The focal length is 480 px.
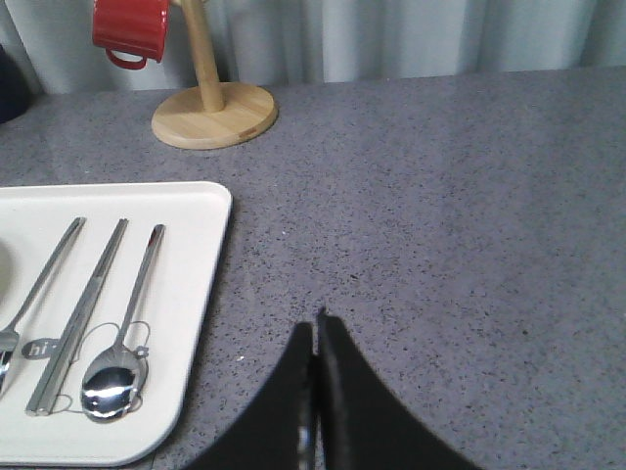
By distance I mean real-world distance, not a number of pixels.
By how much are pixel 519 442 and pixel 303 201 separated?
263 mm

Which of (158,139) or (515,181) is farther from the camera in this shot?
(158,139)

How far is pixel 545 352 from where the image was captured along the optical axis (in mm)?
321

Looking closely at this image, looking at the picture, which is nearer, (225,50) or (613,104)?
(613,104)

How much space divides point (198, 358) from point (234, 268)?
0.085 m

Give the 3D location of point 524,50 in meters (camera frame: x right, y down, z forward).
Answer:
(0.274, -0.221, 0.620)

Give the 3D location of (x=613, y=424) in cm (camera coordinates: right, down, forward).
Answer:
(17.7, 11.7, 28.3)

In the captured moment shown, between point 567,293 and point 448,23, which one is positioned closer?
point 567,293

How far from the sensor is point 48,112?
2.034 feet

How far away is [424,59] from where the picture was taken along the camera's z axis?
2.058 feet

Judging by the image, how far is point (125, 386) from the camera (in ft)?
1.027

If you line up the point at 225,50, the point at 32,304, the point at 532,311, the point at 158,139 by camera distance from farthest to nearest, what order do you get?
the point at 225,50 → the point at 158,139 → the point at 32,304 → the point at 532,311

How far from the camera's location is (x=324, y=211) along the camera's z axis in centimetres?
44.3

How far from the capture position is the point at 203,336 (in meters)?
0.346

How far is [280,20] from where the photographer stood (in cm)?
60.3

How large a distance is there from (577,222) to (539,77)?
28.3cm

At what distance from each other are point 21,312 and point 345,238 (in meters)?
0.256

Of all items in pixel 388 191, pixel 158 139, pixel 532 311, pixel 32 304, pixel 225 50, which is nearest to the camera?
pixel 532 311

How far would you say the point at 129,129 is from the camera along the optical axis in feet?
1.890

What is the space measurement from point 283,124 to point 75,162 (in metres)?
0.232

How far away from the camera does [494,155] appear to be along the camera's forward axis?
0.494 m

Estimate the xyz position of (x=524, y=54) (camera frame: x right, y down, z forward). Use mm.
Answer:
(275, -217, 623)
